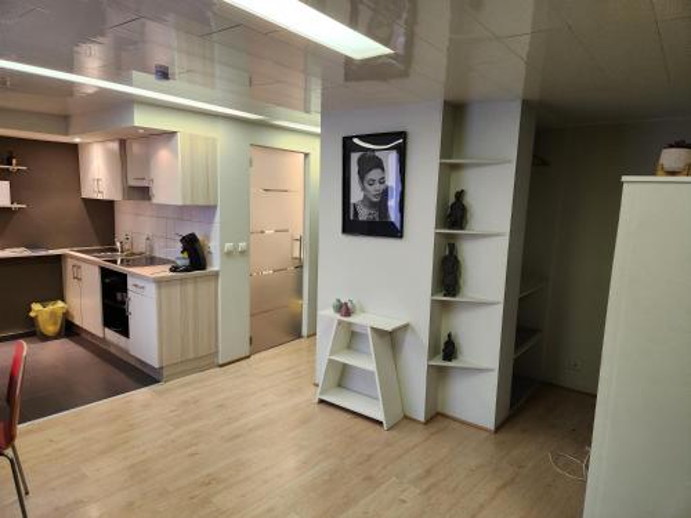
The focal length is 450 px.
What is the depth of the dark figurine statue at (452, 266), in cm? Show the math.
Opposite edges: (450, 242), (450, 297)
Physical size ≈ 38.5 cm
Apparent size = 297 - 242 = 55 px
Depth = focal length * physical size / apparent size = 450 * 38.5 / 55 = 315.0 cm
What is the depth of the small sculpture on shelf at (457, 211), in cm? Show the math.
Opposite edges: (458, 190), (455, 229)
Physical size ≈ 27.6 cm
Apparent size = sqrt((458 - 455)^2 + (229 - 190)^2) = 39 px
Depth = focal length * physical size / apparent size = 450 * 27.6 / 39 = 318.5 cm
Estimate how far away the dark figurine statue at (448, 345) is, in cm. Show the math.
Opposite edges: (450, 332), (448, 361)
Physical size ≈ 21.5 cm
Apparent size = sqrt((450 - 448)^2 + (361 - 332)^2) = 29 px
Depth = focal length * physical size / apparent size = 450 * 21.5 / 29 = 333.6 cm
